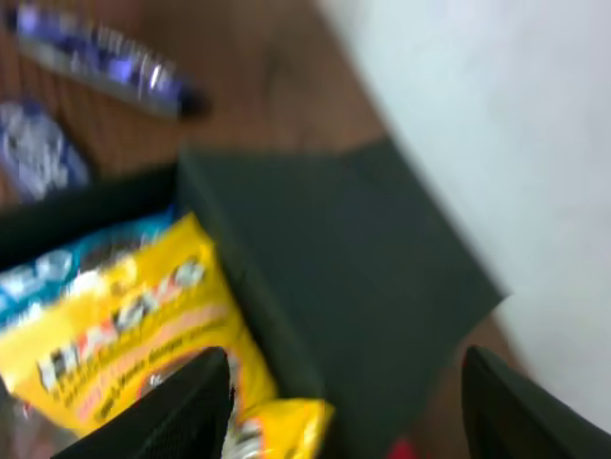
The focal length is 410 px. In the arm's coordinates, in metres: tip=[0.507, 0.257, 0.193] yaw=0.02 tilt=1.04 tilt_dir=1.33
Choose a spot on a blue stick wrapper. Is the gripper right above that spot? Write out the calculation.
Blue stick wrapper: at (41, 160)
Where the gripper would land: (208, 442)
Offset right in the picture ≈ -0.138 m
Offset up in the picture ≈ 0.157 m
Picture right, in the arm's axes = (cos(yaw), sin(yaw)) = (cos(0.02), sin(0.02)) = (1.000, 0.020)
Picture up, in the arm's axes = (-sin(yaw), cos(yaw)) = (-0.020, 1.000)
Move = offset right × picture right + offset up × picture up = -0.138 × (1.000, 0.020) + 0.157 × (-0.020, 1.000) = (-0.141, 0.154) m
New position = tip + move = (0.507, 0.257) + (-0.141, 0.154) = (0.366, 0.411) m
Distance to move = √((-0.141)² + 0.154²) = 0.209 m
Lined up (within 0.02 m)? 0.209 ≥ 0.02, so no
